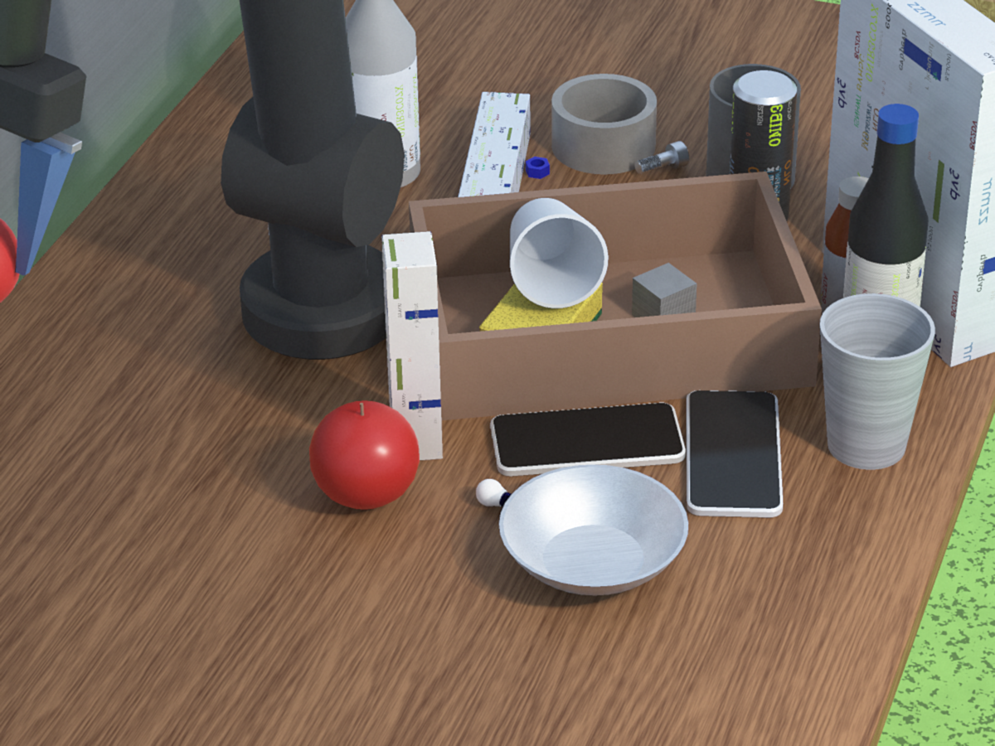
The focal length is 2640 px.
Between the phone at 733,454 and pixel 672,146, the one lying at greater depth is pixel 672,146.
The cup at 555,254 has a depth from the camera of 2.16 meters.
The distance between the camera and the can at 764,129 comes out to 2.19 meters.
